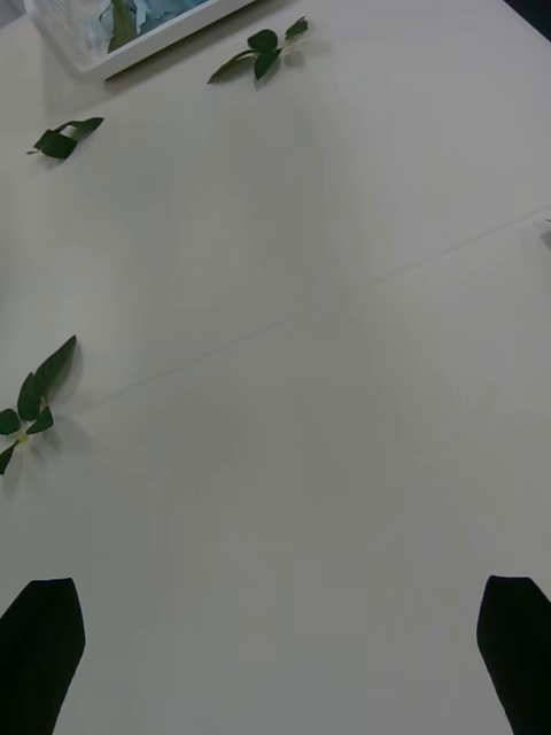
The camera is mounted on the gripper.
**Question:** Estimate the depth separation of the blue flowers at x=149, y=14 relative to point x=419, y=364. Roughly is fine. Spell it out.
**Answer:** Thirty-three centimetres

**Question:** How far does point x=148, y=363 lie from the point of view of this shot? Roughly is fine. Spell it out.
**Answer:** Forty-five centimetres

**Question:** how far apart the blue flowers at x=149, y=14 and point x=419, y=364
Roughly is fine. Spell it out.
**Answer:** Seventy-one centimetres

